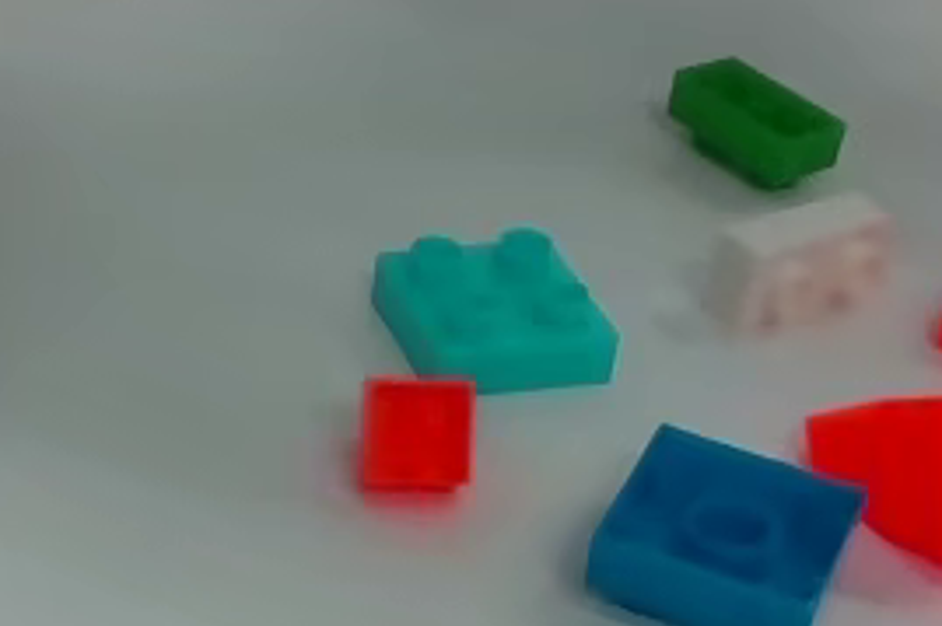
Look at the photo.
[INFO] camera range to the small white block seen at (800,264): 36 cm.
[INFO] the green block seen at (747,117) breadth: 2 cm.
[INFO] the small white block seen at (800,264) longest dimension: 3 cm.
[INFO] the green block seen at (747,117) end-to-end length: 3 cm.
